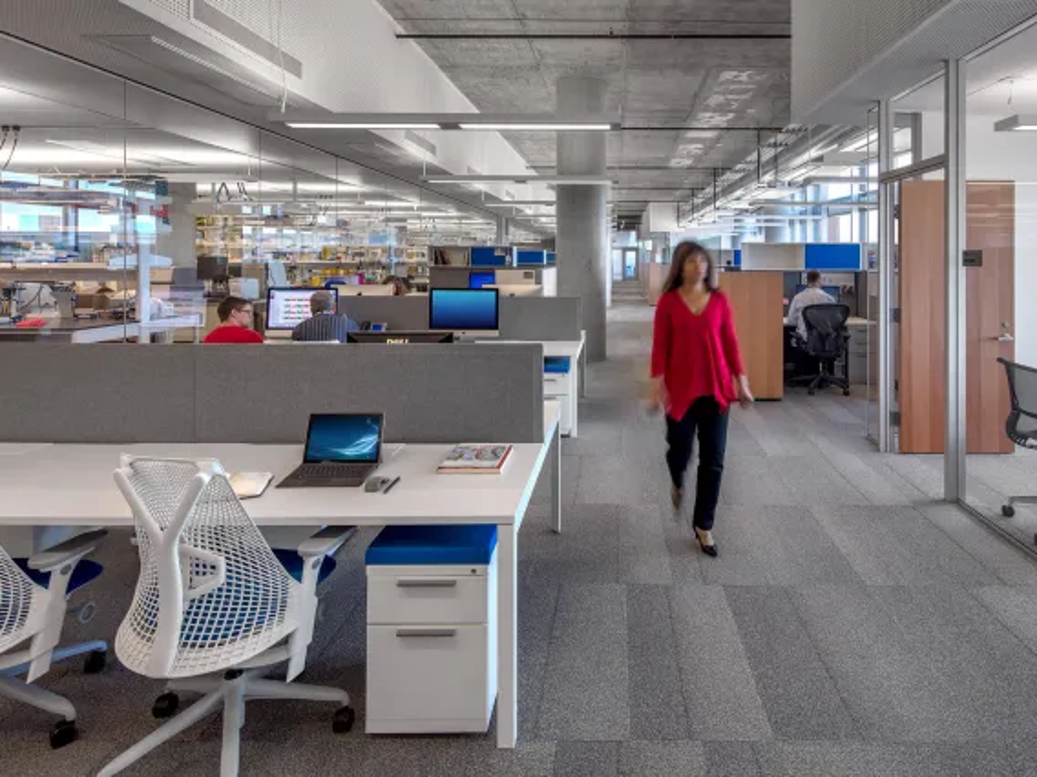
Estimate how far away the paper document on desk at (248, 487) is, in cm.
264.6
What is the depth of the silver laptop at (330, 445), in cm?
296.4
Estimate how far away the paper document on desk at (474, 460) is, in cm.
293.0
